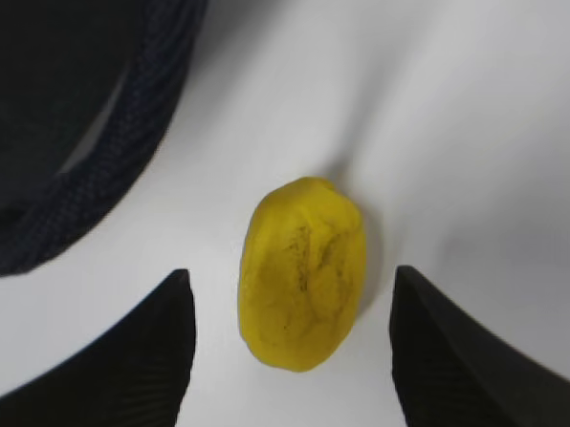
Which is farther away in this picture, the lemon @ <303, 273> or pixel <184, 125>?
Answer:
Pixel <184, 125>
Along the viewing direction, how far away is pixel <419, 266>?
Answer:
19 cm
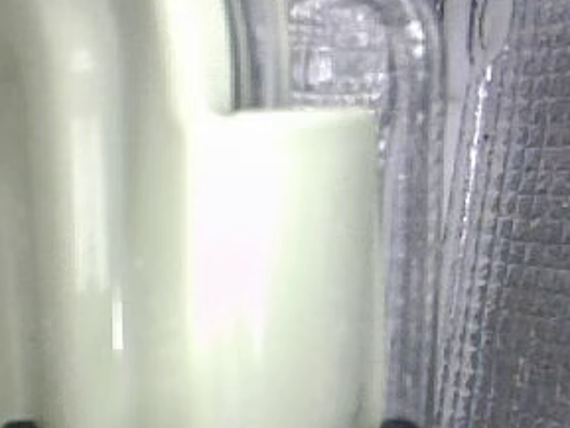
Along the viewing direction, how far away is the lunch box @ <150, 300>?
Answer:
10 cm
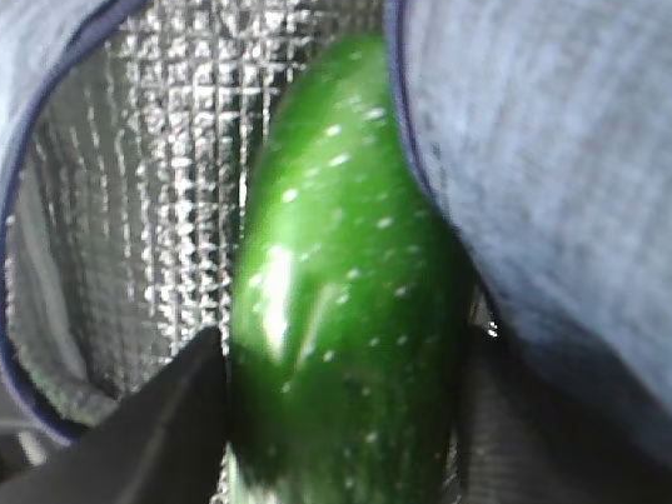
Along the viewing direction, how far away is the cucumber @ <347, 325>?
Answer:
9 cm
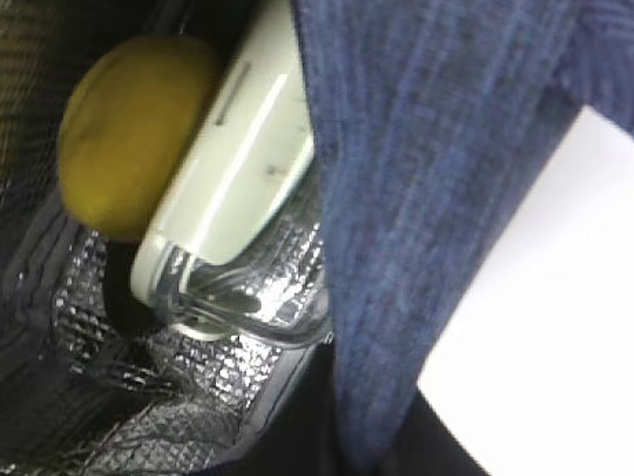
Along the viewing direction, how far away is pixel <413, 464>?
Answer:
8 cm
